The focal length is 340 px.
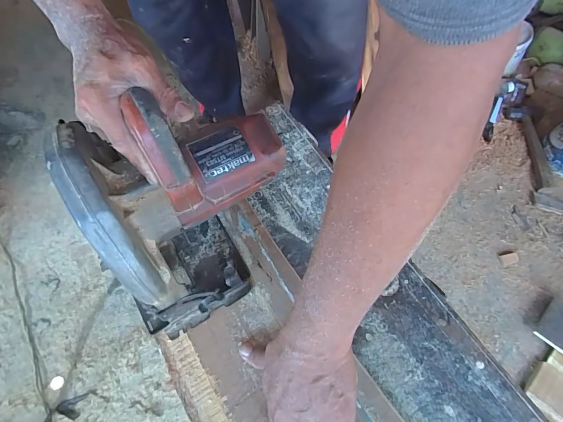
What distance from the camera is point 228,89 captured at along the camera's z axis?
2.836 feet

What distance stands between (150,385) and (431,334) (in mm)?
693

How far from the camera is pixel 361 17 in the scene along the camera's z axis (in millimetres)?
501

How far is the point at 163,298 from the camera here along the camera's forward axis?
1.184ft

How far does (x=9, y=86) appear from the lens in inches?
50.23

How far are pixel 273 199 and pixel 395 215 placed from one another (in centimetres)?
31.4

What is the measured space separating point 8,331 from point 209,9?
0.924 meters

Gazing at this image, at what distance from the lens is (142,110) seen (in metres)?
0.282

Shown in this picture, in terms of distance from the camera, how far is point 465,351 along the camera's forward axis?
40.2cm

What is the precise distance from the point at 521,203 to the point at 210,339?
1.093 meters

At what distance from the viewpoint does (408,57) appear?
6.17 inches

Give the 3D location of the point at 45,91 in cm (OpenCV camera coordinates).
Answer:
(-85.2, -43.4, 124.7)

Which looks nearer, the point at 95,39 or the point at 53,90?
the point at 95,39

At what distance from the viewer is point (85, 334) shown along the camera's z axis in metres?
0.873

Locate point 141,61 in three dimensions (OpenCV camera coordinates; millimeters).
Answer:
(-121, -130, 295)

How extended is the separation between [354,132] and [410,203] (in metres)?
0.053

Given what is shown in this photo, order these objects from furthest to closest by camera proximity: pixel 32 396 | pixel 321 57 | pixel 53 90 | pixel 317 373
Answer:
pixel 53 90
pixel 32 396
pixel 321 57
pixel 317 373

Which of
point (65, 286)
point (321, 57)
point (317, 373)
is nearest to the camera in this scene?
point (317, 373)

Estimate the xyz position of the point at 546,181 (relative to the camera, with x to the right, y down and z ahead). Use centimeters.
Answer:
(87.3, -9.7, 107.5)

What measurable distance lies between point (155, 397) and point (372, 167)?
85.0 centimetres

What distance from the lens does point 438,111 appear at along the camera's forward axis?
15.8 cm

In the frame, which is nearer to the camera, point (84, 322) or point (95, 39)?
point (95, 39)

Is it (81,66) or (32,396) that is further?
(32,396)
